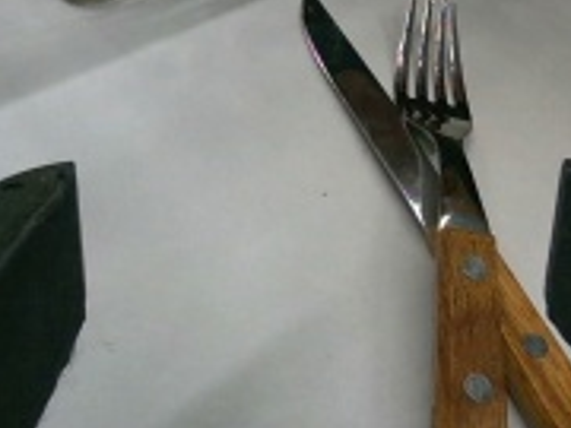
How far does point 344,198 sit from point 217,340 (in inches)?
2.18

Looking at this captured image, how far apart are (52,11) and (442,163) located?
130 mm

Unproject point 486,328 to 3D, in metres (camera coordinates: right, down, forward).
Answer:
(0.043, 0.024, 0.152)

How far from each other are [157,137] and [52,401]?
3.01 inches

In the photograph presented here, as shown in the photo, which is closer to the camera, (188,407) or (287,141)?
(188,407)

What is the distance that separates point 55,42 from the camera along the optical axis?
0.20m

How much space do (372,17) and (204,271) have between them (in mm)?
122

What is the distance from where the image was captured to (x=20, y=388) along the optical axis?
0.247 feet

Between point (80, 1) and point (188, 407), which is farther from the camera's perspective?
point (80, 1)

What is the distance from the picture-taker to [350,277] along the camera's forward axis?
0.574 ft

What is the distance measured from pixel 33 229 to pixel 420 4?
204 mm

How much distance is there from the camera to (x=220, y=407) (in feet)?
0.49

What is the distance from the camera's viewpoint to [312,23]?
0.23m

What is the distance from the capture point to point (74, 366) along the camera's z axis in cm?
14.8

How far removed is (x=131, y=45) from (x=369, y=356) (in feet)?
0.39

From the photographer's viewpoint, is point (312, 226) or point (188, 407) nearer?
point (188, 407)

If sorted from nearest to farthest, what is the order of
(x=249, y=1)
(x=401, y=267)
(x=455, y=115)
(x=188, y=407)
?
(x=188, y=407) → (x=401, y=267) → (x=455, y=115) → (x=249, y=1)

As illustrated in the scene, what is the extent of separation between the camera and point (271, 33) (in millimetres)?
226

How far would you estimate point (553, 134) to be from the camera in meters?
0.22

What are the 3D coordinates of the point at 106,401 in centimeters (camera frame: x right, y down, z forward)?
(-3.7, 3.9, 14.6)

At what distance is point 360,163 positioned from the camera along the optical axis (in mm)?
199

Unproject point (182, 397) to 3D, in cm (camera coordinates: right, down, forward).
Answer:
(-2.2, 3.9, 14.9)

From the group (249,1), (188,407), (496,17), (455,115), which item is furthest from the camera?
(496,17)
